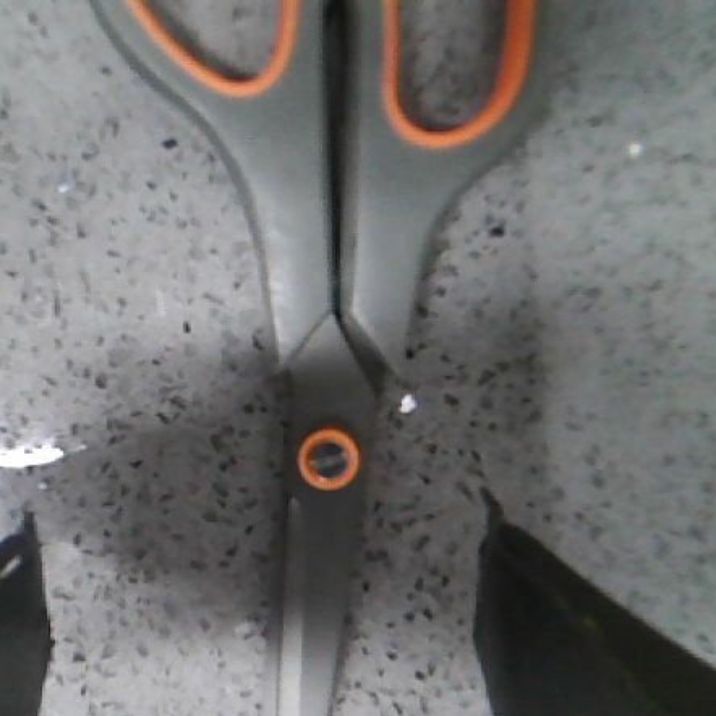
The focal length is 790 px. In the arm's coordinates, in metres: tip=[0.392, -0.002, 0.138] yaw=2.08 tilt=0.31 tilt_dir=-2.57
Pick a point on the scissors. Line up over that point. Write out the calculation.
Scissors: pixel (349, 185)
Where the gripper would land: (269, 541)
Gap right in the picture: about 0.015 m
Gap up in the picture: about 0.062 m
Picture right, in the arm's axes = (cos(yaw), sin(yaw)) = (cos(2.08), sin(2.08)) = (-0.487, 0.873)
Picture up, in the arm's axes = (-sin(yaw), cos(yaw)) = (-0.873, -0.487)
Move = gap right * picture right + gap up * picture up = 0.015 * (-0.487, 0.873) + 0.062 * (-0.873, -0.487) = (-0.061, -0.017) m
Goal = tip + move = (0.392, -0.002) + (-0.061, -0.017) = (0.331, -0.019) m
Length of the move = sqrt((-0.061)^2 + (-0.017)^2) = 0.063 m
Already lined up (within 0.02 m)? 0.063 >= 0.02, so no
